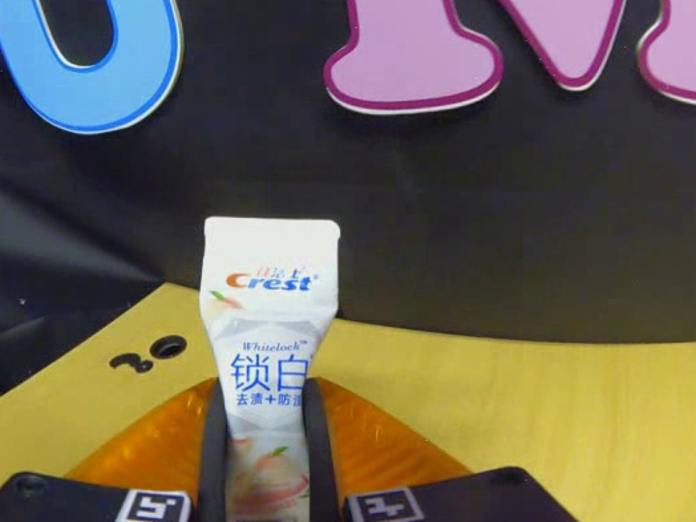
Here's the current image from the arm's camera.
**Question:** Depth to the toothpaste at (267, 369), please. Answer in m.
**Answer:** about 0.131m

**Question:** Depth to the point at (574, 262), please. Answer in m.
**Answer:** about 0.357m

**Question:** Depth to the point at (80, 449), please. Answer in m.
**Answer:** about 0.366m

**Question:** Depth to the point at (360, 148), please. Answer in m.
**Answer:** about 0.336m

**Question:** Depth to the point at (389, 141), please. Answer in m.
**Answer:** about 0.322m

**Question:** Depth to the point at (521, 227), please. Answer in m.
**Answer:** about 0.349m

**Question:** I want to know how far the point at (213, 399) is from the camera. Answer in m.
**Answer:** about 0.128m

